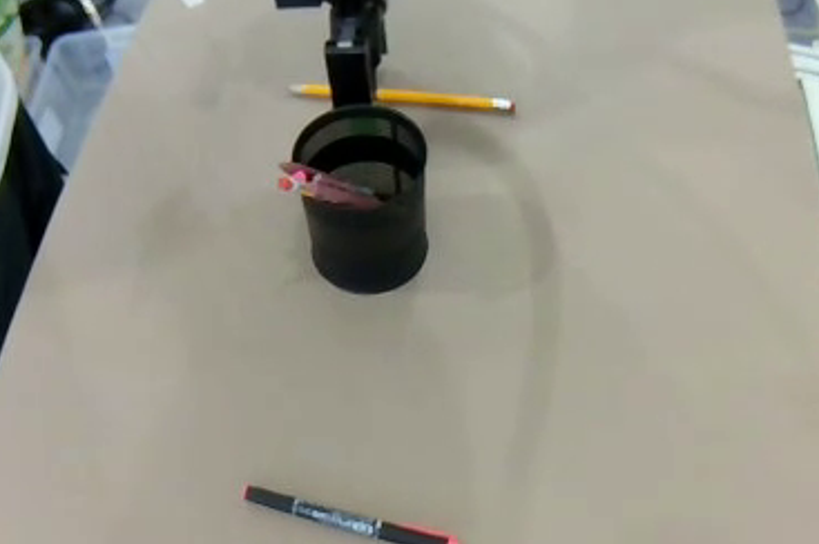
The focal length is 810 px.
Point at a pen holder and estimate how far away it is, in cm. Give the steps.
Pixel: (364, 146)
Endpoints: (358, 105), (362, 293)
Apparent size = sqrt((362 - 358)^2 + (293 - 105)^2) = 188 px
Real size ≈ 12.5 cm
Distance from the camera = focal length * real size / apparent size = 810 * 12.5 / 188 = 53.9 cm
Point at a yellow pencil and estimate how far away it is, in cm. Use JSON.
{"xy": [494, 105], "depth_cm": 60.7}
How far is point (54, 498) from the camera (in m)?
0.506
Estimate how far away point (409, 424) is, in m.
0.512
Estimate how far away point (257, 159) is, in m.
0.604
